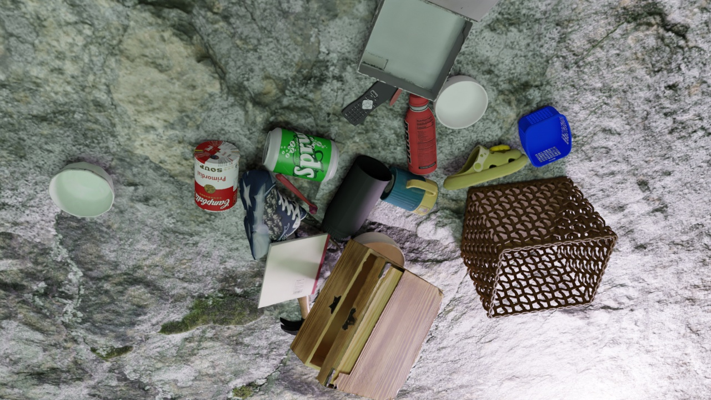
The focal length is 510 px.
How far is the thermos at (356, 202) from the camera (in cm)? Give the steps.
Edges: (378, 160), (332, 238)
True span parallel to the image plane ≈ 19.7 cm
Apparent span = √((378 − 332)² + (238 − 160)²) = 91 px
Depth = focal length × true span ÷ apparent span = 510 × 19.7 ÷ 91 = 110.4 cm
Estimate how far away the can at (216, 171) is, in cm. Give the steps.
Edges: (216, 140), (216, 212)
True span parallel to the image plane ≈ 14.3 cm
Apparent span = 212 − 140 = 72 px
Depth = focal length × true span ÷ apparent span = 510 × 14.3 ÷ 72 = 101.3 cm
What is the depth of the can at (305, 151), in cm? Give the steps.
Edges: (264, 146), (337, 164)
True span parallel to the image plane ≈ 15.1 cm
Apparent span = √((337 − 264)² + (164 − 146)²) = 75 px
Depth = focal length × true span ÷ apparent span = 510 × 15.1 ÷ 75 = 102.7 cm
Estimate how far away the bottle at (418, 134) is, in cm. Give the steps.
Edges: (418, 96), (422, 175)
True span parallel to the image plane ≈ 16.2 cm
Apparent span = √((422 − 418)² + (175 − 96)²) = 79 px
Depth = focal length × true span ÷ apparent span = 510 × 16.2 ÷ 79 = 104.6 cm
